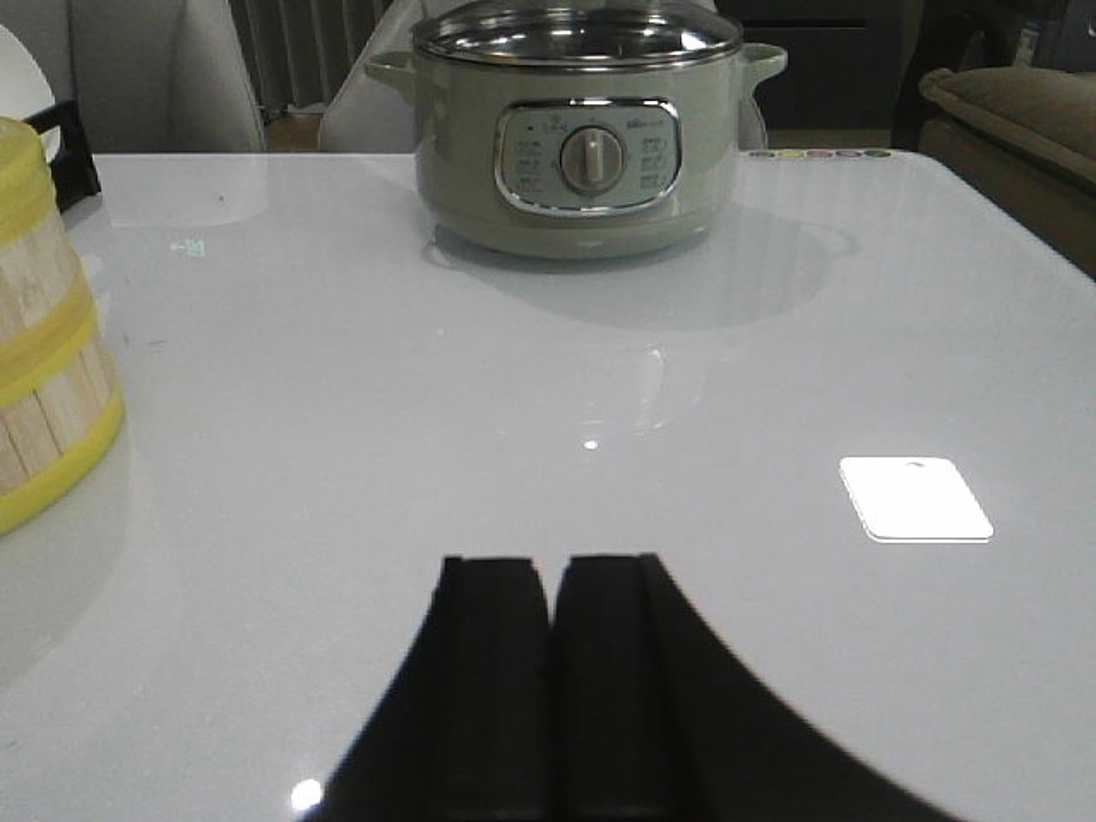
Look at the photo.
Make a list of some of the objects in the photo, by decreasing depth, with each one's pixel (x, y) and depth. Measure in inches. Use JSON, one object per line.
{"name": "brown cushion", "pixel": [1047, 115], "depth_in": 51.1}
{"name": "gray chair", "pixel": [144, 76], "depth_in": 37.0}
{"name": "gray chair", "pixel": [367, 115], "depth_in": 36.1}
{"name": "yellow wooden bucket", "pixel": [62, 401], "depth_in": 15.2}

